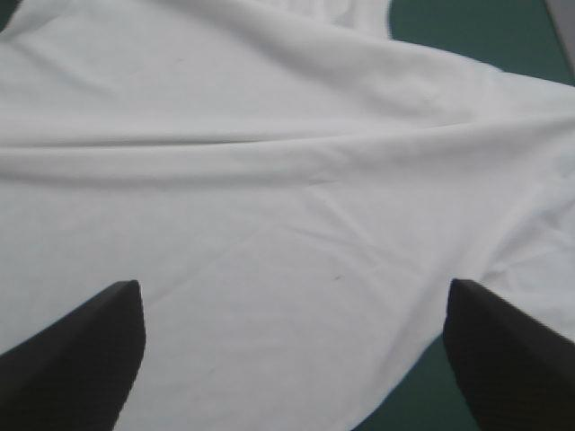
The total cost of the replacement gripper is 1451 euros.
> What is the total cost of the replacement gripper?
The replacement gripper costs 1451 euros in total.
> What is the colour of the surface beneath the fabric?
The surface beneath the fabric is dark green.
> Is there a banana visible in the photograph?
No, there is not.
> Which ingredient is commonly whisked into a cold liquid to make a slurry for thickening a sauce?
Cornstarch.
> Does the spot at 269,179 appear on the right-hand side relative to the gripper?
No.
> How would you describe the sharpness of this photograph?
The photograph is soft and slightly blurred, with little fine detail visible.
